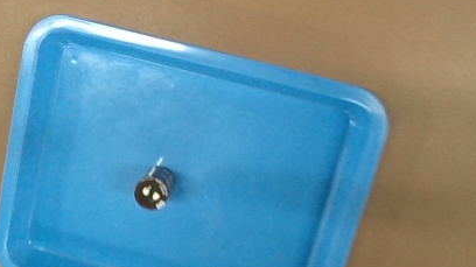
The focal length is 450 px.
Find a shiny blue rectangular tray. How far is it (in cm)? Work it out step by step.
Position in the image: (270, 149)
Opposite edges: (10, 141), (356, 227)
Apparent size = √((356 − 10)² + (227 − 141)²) = 357 px
True size ≈ 33.0 cm
Distance = focal length × true size ÷ apparent size = 450 × 33.0 ÷ 357 = 41.6 cm
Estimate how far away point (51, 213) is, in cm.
45.4
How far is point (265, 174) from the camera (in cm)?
43.7
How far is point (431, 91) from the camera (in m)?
0.415
